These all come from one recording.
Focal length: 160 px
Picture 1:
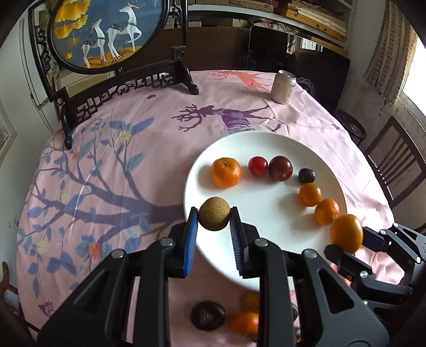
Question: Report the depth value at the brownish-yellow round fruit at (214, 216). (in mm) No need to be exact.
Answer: 113 mm

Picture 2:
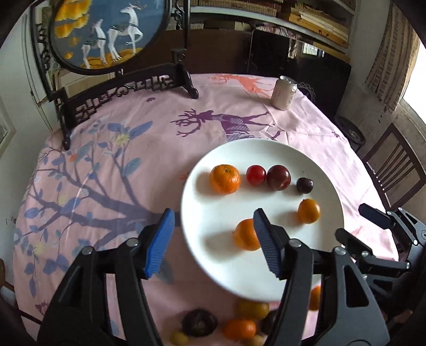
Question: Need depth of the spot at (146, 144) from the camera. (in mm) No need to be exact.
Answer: 294 mm

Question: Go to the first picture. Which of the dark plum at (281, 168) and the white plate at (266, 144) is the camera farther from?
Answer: The white plate

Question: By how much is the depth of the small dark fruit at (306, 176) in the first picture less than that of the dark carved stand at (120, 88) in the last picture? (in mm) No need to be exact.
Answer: 119 mm

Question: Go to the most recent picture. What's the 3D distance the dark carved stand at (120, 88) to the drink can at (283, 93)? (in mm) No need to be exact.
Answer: 448 mm

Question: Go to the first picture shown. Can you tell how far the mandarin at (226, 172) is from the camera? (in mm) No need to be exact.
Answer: 220 mm

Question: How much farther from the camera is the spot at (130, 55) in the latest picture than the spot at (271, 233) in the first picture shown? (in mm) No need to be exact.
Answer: 93 mm

